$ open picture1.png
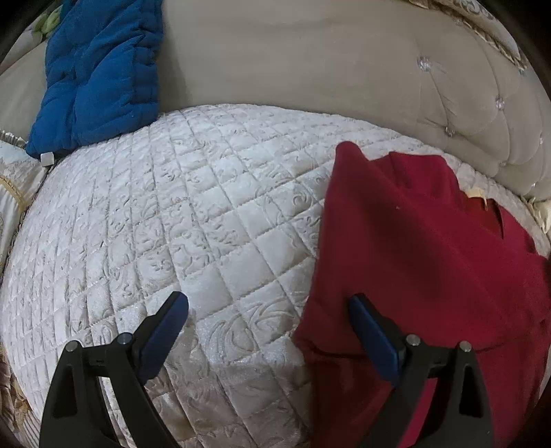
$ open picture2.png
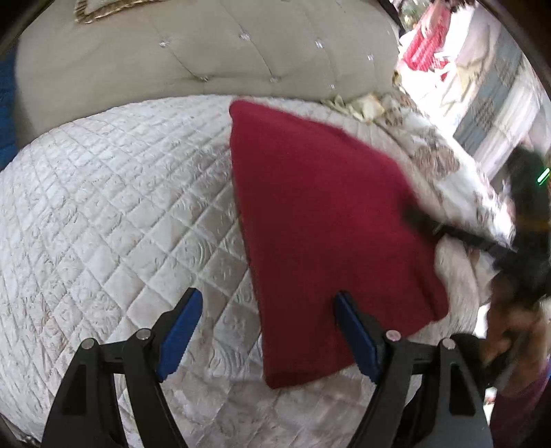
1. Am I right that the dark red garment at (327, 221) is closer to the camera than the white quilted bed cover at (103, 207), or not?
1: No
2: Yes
2
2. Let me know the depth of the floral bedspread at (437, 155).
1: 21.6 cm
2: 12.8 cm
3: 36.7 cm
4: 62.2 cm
3
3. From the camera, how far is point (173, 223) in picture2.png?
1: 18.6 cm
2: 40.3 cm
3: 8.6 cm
1
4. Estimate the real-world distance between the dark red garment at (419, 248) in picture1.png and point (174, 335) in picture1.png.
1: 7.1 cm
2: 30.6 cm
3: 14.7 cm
3
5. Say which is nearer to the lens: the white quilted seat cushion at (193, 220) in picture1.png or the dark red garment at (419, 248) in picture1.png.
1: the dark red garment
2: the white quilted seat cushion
1
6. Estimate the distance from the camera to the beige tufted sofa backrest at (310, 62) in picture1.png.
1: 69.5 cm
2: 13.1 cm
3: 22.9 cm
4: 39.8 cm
3
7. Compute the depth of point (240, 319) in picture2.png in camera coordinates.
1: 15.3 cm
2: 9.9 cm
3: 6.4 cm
1
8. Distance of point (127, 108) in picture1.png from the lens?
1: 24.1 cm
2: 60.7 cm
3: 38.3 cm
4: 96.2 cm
1
